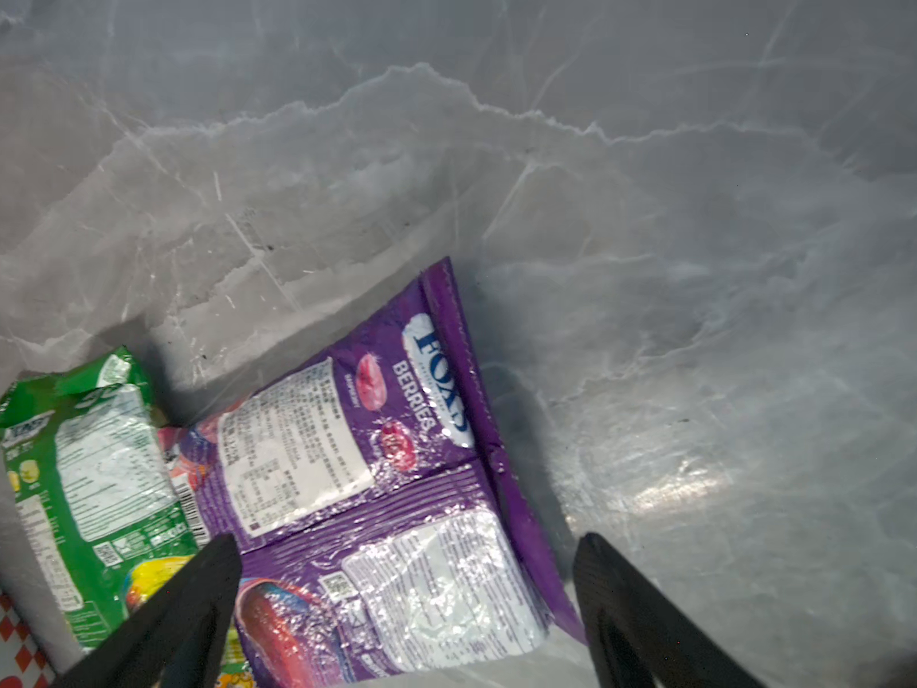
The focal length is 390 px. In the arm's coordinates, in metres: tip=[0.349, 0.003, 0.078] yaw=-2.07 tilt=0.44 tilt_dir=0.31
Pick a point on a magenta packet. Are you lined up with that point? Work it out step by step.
Magenta packet: at (374, 419)
Spot straight below the gripper: (436, 476)
Offset right in the image ≈ -0.022 m
Offset up in the image ≈ 0.015 m
Image right, in the arm's axes = (cos(yaw), sin(yaw)) = (cos(-2.07), sin(-2.07)) = (-0.479, -0.878)
Image up, in the arm's axes = (-sin(yaw), cos(yaw)) = (0.878, -0.479)
Move = offset right * image right + offset up * image up = -0.022 * (-0.479, -0.878) + 0.015 * (0.878, -0.479) = (0.024, 0.012) m
Goal = tip + move = (0.349, 0.003) + (0.024, 0.012) = (0.373, 0.015) m
Distance to move = sqrt(0.024^2 + 0.012^2) = 0.027 m
Lined up (within 0.02 m)? 0.027 >= 0.02, so no
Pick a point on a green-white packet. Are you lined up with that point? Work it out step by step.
Green-white packet: at (103, 519)
Spot straight below the gripper: (436, 476)
Offset right in the image ≈ -0.160 m
Offset up in the image ≈ -0.046 m
Image right, in the arm's axes = (cos(yaw), sin(yaw)) = (cos(-2.07), sin(-2.07)) = (-0.479, -0.878)
Image up, in the arm's axes = (-sin(yaw), cos(yaw)) = (0.878, -0.479)
Move = offset right * image right + offset up * image up = -0.160 * (-0.479, -0.878) + (-0.046) * (0.878, -0.479) = (0.036, 0.163) m
Goal = tip + move = (0.349, 0.003) + (0.036, 0.163) = (0.385, 0.166) m
Distance to move = sqrt(0.036^2 + 0.163^2) = 0.167 m
Lined up (within 0.02 m)? 0.167 >= 0.02, so no
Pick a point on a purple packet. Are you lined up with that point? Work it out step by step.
Purple packet: at (397, 589)
Spot straight below the gripper: (436, 476)
Offset right in the image ≈ -0.015 m
Offset up in the image ≈ -0.044 m
Image right, in the arm's axes = (cos(yaw), sin(yaw)) = (cos(-2.07), sin(-2.07)) = (-0.479, -0.878)
Image up, in the arm's axes = (-sin(yaw), cos(yaw)) = (0.878, -0.479)
Move = offset right * image right + offset up * image up = -0.015 * (-0.479, -0.878) + (-0.044) * (0.878, -0.479) = (-0.031, 0.034) m
Goal = tip + move = (0.349, 0.003) + (-0.031, 0.034) = (0.318, 0.037) m
Distance to move = sqrt((-0.031)^2 + 0.034^2) = 0.046 m
Lined up (within 0.02 m)? 0.046 >= 0.02, so no
